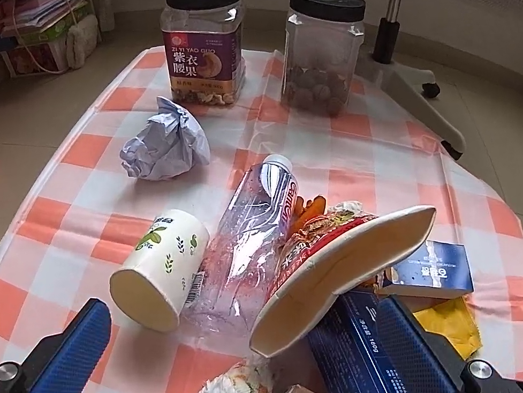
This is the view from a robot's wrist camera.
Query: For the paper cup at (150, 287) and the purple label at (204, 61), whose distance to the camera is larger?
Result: The purple label.
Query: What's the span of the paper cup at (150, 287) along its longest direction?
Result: 9.7 cm.
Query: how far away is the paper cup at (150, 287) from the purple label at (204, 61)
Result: 28.9 cm.
